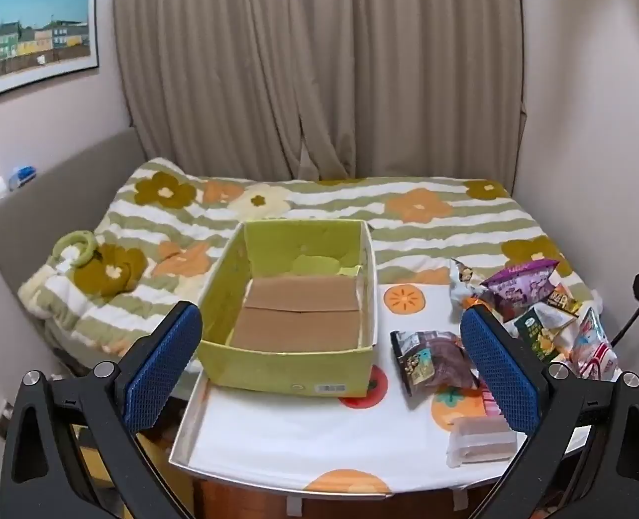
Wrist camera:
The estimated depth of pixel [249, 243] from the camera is 0.610 m.
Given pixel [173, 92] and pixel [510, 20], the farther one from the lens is pixel [173, 92].
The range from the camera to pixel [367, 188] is 1.359 m.
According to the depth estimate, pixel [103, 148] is 1.162 m from the camera.
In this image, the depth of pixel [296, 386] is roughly 0.403 m.
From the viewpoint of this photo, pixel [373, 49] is 1.152 m away.
